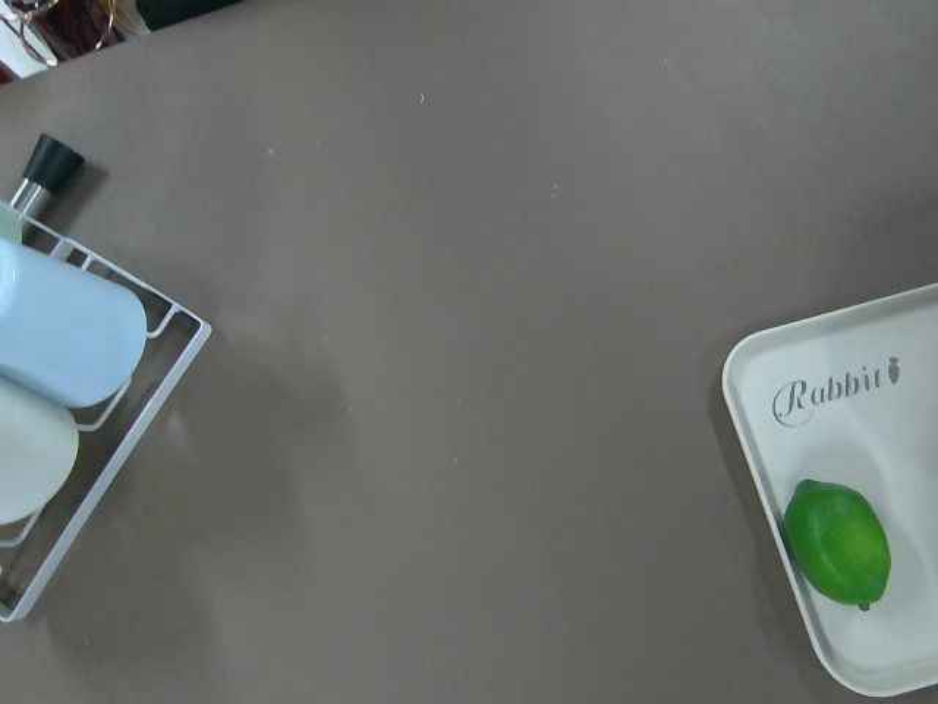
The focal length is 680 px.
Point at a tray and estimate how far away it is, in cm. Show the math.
Position in the image: (831, 395)
Edges: (830, 313), (830, 672)
Span in pixels = 672 − 313 = 359 px
Real span ≈ 21.8 cm
Distance from the camera = focal length × real span / span in pixels = 680 × 21.8 / 359 = 41.3 cm
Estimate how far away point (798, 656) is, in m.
0.403
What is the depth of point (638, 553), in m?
0.423
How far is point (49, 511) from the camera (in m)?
0.456
